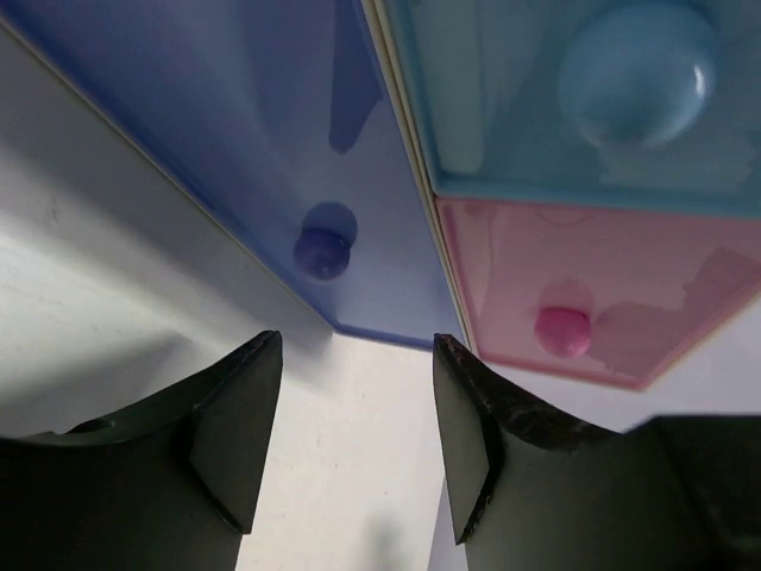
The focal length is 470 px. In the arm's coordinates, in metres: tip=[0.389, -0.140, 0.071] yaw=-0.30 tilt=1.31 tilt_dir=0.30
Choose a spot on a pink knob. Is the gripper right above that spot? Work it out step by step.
Pink knob: at (561, 330)
Where the gripper would land: (203, 321)
Offset right in the picture ~ 0.031 m
Offset up in the picture ~ 0.000 m
Picture right, in the arm's axes = (cos(yaw), sin(yaw)) = (cos(-0.30), sin(-0.30)) = (0.955, -0.296)
Picture up, in the arm's axes = (-sin(yaw), cos(yaw)) = (0.296, 0.955)
Move = offset right * picture right + offset up * picture up = 0.031 * (0.955, -0.296) + 0.000 * (0.296, 0.955) = (0.030, -0.009) m
Target = tip + move = (0.389, -0.140) + (0.030, -0.009) = (0.419, -0.149) m
Distance to move = sqrt(0.030**2 + (-0.009)**2) = 0.031 m
Lined up (within 0.02 m)? 0.031 >= 0.02, so no
